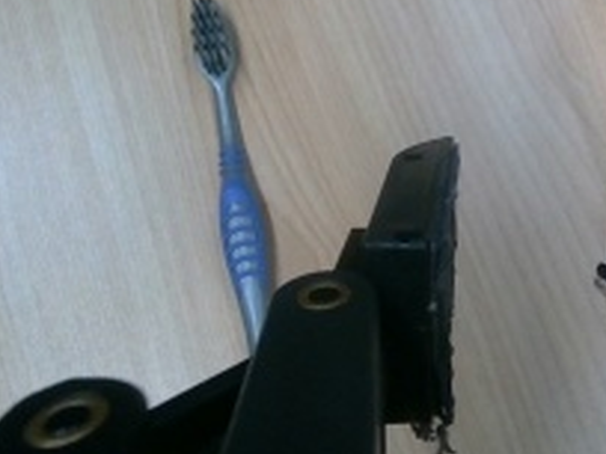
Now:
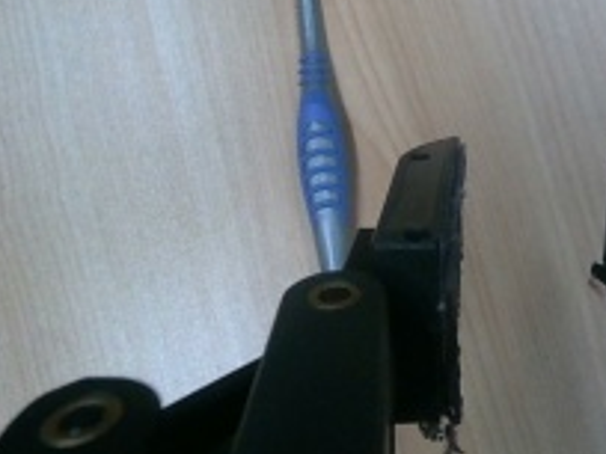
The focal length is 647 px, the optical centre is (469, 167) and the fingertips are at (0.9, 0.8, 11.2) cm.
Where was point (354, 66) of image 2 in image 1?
[268, 156]
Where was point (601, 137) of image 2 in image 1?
[483, 199]
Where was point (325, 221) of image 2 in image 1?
[247, 287]
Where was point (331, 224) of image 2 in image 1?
[252, 289]
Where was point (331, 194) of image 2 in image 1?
[251, 264]
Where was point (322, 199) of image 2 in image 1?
[244, 268]
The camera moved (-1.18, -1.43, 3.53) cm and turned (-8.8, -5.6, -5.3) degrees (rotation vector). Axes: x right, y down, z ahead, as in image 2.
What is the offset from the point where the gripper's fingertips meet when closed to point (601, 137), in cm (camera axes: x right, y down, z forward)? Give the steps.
Match in image 1: (483, 199)
Lens distortion: small
Without the rotation = (483, 199) rotated by (8.8, 5.6, 5.3) degrees = (548, 103)
Shift in x = 548 - 601 = -53 px
Pixels from centre = 548 - 469 = 79 px
Depth = (focal length * move right - pixels from centre * move ahead) / shift = (647 * (-1.18) - 79 * 3.53) / (-53) = (-763.46 - 278.87) / (-53) = -1042.33 / (-53) = 19.7 cm
Right of the camera = (x - centre x) * depth / focal length = (601 - 469) * 19.7 / 647 = 4.0 cm
Down from the camera = (y - centre y) * depth / focal length = (137 - 167) * 19.7 / 647 = -0.9 cm
From the fingertips = (right, down, depth) - fingertips = (4.0, -0.9, 19.7) - (0.9, 0.8, 11.2) = (3.1, -1.7, 8.5) cm
Between the fingers? no
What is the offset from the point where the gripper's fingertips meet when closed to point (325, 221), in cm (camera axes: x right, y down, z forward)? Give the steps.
Match in image 1: (247, 287)
Lens distortion: small
Without the rotation = (247, 287) rotated by (8.8, 5.6, 5.3) degrees = (313, 167)
Shift in y = 167 - 221 = -54 px
Pixels from centre = 167 - 167 = 0 px
Depth = (focal length * move down - pixels from centre * move ahead) / shift = (647 * (-1.43) - 0 * 3.53) / (-54) = (-925.21 - 0) / (-54) = -925.21 / (-54) = 17.1 cm
Right of the camera = (x - centre x) * depth / focal length = (325 - 469) * 17.1 / 647 = -3.8 cm
Down from the camera = (y - centre y) * depth / focal length = (221 - 167) * 17.1 / 647 = 1.4 cm
From the fingertips = (right, down, depth) - fingertips = (-3.8, 1.4, 17.1) - (0.9, 0.8, 11.2) = (-4.7, 0.6, 5.9) cm
Between the fingers? no
